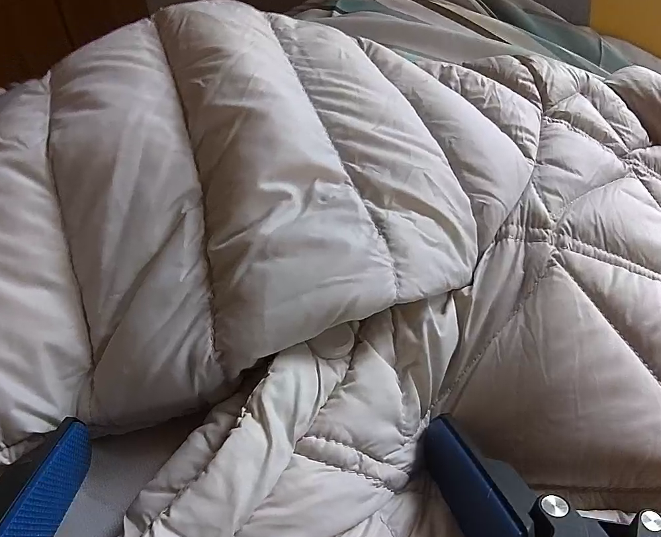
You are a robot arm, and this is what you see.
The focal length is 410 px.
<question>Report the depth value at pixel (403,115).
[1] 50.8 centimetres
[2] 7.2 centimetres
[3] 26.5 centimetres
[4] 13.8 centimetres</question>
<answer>[4] 13.8 centimetres</answer>
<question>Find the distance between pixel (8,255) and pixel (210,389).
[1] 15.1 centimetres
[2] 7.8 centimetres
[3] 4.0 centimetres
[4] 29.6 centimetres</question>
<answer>[2] 7.8 centimetres</answer>
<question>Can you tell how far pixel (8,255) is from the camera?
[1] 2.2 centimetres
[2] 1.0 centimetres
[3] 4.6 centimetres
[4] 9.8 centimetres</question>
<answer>[4] 9.8 centimetres</answer>
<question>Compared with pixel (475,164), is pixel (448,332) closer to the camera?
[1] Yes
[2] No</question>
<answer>[1] Yes</answer>
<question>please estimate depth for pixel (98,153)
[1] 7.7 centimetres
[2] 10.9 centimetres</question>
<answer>[2] 10.9 centimetres</answer>
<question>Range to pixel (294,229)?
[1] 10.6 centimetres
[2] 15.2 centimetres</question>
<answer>[1] 10.6 centimetres</answer>
